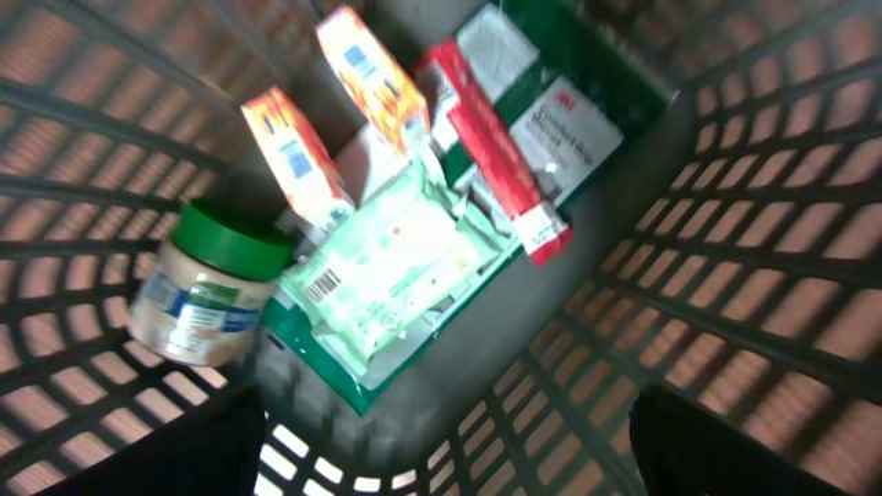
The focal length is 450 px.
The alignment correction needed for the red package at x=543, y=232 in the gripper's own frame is 65 mm to the right and 48 mm down.
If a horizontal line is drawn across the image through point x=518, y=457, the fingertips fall above it.
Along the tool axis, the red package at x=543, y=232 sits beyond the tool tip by 198 mm.
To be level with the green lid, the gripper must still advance 147 mm.
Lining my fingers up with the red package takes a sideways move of 65 mm to the right.
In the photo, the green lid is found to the left of the gripper.
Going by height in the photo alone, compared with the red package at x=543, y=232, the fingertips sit lower.
